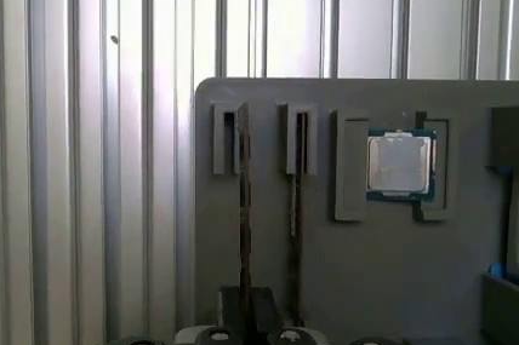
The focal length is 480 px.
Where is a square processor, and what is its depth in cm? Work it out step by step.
Position in the image: (400, 154)
Opposite edges: (400, 131), (400, 200)
Span in the image = 200 - 131 = 69 px
Actual span ≈ 3.6 cm
Distance from the camera = focal length × actual span / span in the image = 480 × 3.6 / 69 = 25.0 cm
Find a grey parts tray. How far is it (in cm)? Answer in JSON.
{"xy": [393, 269], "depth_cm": 26.1}
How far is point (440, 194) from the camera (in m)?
0.249
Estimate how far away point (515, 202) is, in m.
0.250
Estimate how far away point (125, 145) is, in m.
0.260
